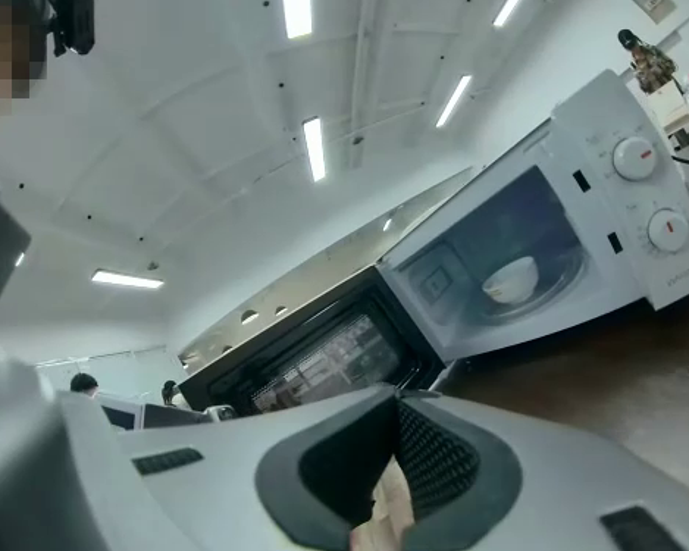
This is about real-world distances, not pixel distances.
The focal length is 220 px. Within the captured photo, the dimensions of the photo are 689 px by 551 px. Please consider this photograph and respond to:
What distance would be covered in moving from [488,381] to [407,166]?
4726 millimetres

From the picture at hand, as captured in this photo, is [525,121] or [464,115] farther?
[464,115]

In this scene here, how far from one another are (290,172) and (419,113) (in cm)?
262.1

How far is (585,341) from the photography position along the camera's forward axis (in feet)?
0.542

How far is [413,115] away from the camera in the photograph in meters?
3.473

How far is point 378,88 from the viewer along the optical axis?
2.710 m

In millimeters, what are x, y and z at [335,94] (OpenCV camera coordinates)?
(-242, -2561, 2704)

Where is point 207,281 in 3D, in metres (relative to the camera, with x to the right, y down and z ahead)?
(-2.487, 0.100, 3.891)

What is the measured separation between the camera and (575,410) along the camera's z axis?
4.55 inches

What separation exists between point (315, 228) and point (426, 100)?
123.17 inches

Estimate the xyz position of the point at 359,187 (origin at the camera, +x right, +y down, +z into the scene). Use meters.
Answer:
(0.239, -1.688, 4.099)

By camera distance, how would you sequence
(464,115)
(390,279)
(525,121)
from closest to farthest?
(390,279) → (525,121) → (464,115)

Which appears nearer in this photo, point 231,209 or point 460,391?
point 460,391

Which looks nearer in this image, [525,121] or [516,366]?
[516,366]

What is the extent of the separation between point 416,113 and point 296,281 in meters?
3.930

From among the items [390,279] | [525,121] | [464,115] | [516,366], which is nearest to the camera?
[516,366]

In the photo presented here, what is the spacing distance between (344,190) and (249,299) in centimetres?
263.9

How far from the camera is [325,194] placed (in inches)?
159.14

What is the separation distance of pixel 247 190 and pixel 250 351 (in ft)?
12.656

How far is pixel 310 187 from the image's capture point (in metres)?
4.018

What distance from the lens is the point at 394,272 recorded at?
387 mm

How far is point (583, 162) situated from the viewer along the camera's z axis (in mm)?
122

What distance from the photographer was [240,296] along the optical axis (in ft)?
13.125
